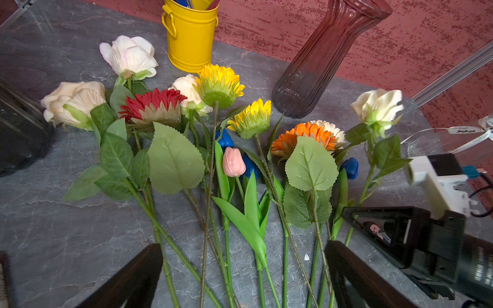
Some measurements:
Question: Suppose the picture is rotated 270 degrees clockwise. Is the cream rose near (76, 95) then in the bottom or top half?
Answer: Bottom.

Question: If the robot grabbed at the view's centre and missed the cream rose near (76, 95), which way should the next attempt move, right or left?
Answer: Left.

